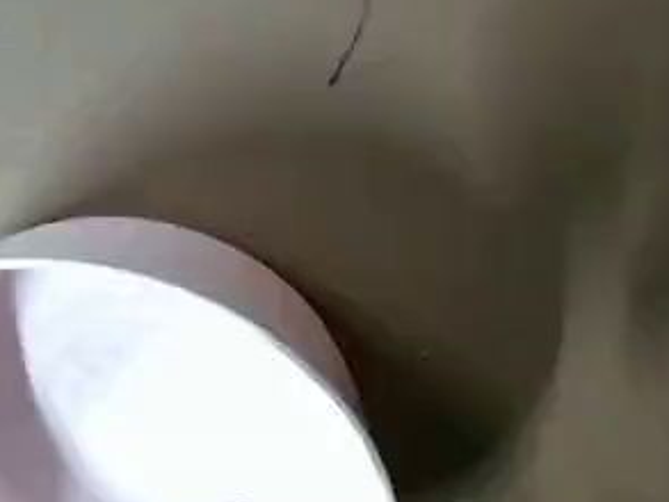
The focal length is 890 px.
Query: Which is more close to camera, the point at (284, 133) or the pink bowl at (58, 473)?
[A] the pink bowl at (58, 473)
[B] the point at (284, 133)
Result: B
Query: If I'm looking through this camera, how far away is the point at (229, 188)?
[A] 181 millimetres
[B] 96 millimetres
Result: A
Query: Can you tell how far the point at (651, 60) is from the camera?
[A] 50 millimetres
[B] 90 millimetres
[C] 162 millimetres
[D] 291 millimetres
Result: C
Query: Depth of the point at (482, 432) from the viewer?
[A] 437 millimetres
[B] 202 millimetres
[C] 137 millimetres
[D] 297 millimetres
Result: B
